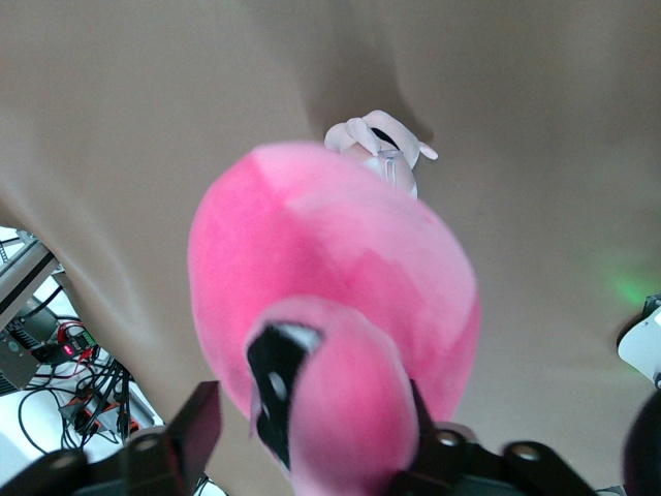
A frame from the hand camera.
Which of the spot at pixel (130, 38) and the spot at pixel (193, 181) is at the greater distance from the camera?
[1] the spot at pixel (130, 38)
[2] the spot at pixel (193, 181)
2
Estimate how far from the lens the spot at pixel (32, 352) is.
[1] 44.2 centimeters
[2] 22.0 centimeters
[3] 62.8 centimeters
[4] 31.2 centimeters
3
what depth is the spot at pixel (438, 17) at
[1] 46.7 centimeters
[2] 27.9 centimeters
1
how far between the spot at pixel (32, 352) and the spot at pixel (438, 17)
[1] 76.0 centimeters
[2] 37.3 centimeters
1
Could you work out the distance between the spot at pixel (193, 181) and the spot at pixel (61, 444)?
[1] 111.0 centimeters
[2] 27.5 centimeters
[3] 55.2 centimeters
3
For this image, is the spot at pixel (61, 444) less than 40 centimeters away from the camera?
[1] No
[2] Yes
1
What's the camera depth reading for the spot at pixel (494, 290)?
[1] 70.1 centimeters
[2] 136.1 centimeters
1
How far is it from the spot at pixel (447, 78) over to the spot at pixel (494, 290)?
[1] 37.7 centimeters
[2] 18.0 centimeters
1
